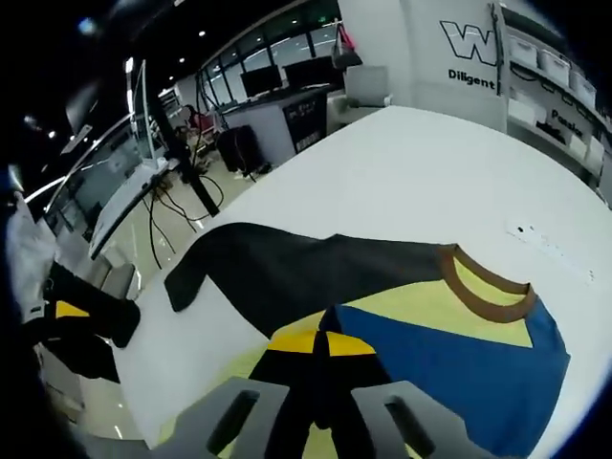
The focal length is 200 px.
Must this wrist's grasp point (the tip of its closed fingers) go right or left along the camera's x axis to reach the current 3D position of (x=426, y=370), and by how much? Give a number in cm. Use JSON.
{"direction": "right", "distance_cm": 8.0}

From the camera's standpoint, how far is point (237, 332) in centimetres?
19.3

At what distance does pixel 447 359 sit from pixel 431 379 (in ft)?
0.077

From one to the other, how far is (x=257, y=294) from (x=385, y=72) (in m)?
2.147

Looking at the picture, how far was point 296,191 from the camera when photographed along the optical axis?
1.136ft

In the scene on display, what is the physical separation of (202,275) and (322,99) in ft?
7.033

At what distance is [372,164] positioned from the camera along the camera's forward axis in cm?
36.3

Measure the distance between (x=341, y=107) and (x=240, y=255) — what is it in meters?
2.046

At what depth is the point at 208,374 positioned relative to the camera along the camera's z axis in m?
0.160

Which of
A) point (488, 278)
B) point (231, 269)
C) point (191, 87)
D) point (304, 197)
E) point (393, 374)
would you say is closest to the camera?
point (393, 374)

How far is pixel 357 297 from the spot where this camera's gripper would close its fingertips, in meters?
0.073

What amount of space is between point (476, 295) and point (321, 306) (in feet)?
0.548

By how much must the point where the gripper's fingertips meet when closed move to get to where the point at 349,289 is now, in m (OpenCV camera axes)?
(0.022, -0.004, 0.075)

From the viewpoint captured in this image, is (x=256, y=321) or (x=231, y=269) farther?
(x=231, y=269)

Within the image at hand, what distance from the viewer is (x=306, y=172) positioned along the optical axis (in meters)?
0.386

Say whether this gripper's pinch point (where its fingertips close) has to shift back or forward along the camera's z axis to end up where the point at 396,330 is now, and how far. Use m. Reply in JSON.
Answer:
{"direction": "forward", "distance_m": 0.024}

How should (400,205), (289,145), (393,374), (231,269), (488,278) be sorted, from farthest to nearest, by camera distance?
1. (289,145)
2. (400,205)
3. (231,269)
4. (488,278)
5. (393,374)

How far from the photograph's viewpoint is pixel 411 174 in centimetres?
32.0

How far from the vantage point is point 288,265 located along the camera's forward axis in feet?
0.772

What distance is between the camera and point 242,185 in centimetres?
204.1

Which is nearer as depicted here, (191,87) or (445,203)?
(445,203)

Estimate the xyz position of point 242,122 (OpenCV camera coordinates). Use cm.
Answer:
(-84.8, -132.7, 189.8)

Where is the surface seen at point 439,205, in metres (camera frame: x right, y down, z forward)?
(0.181, -0.052, 0.258)

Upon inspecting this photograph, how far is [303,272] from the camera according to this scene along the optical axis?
0.227 metres

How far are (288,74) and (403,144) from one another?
3.436 metres

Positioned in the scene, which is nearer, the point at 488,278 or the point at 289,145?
the point at 488,278

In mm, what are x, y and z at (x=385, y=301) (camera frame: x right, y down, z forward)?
(68, 61, 184)
